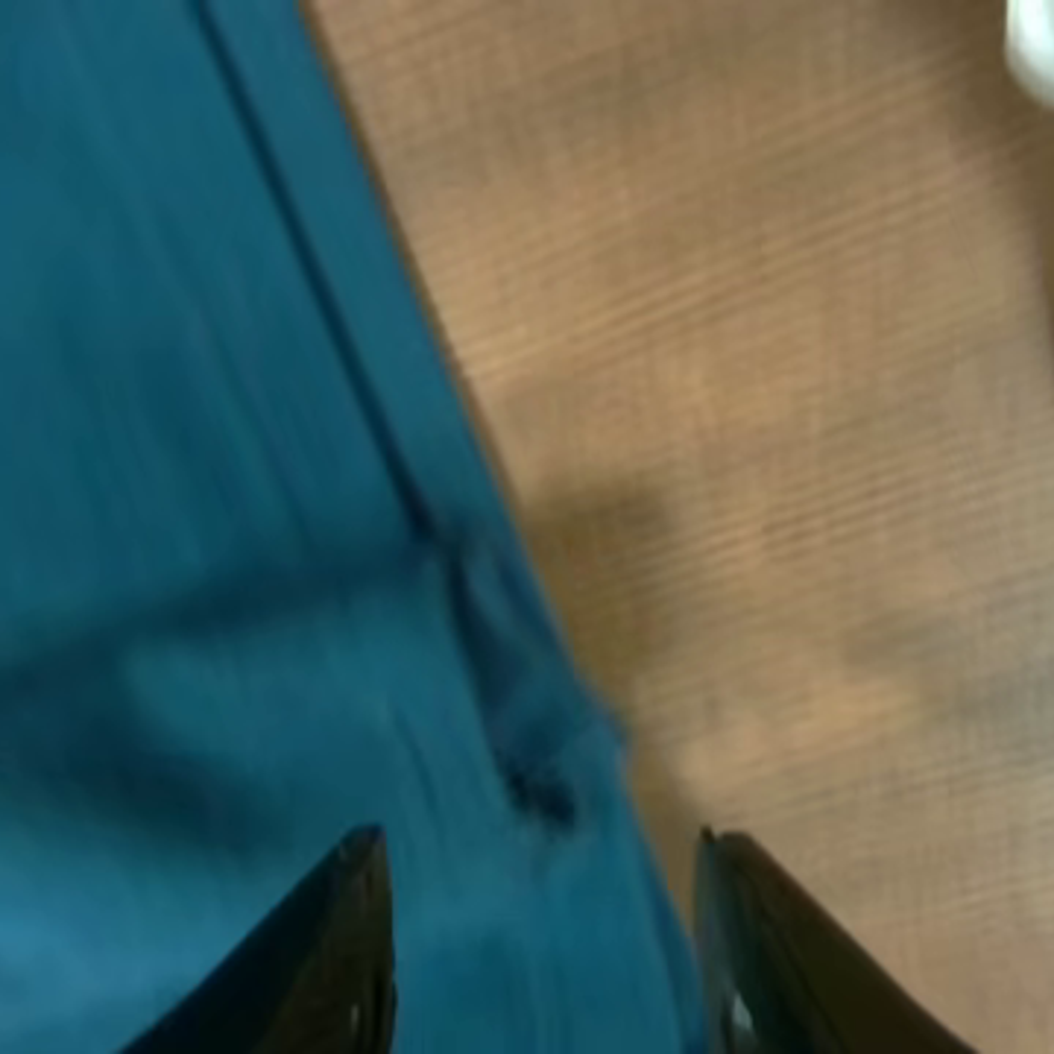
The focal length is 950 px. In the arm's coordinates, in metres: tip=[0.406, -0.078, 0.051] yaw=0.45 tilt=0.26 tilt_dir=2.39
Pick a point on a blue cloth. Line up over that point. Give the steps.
Blue cloth: at (95, 628)
Spot straight below the gripper: (603, 669)
Offset right in the image ≈ -0.089 m
Offset up in the image ≈ 0.003 m
Image right, in the arm's axes = (cos(yaw), sin(yaw)) = (cos(0.45), sin(0.45)) = (0.900, 0.435)
Image up, in the arm's axes = (-sin(yaw), cos(yaw)) = (-0.435, 0.900)
Move = offset right × image right + offset up × image up = -0.089 × (0.900, 0.435) + 0.003 × (-0.435, 0.900) = (-0.081, -0.036) m
Goal = tip + move = (0.406, -0.078) + (-0.081, -0.036) = (0.325, -0.114) m
Distance to move = √((-0.081)² + (-0.036)²) = 0.089 m
Lined up before the move (within 0.02 m)? 0.089 ≥ 0.02, so no
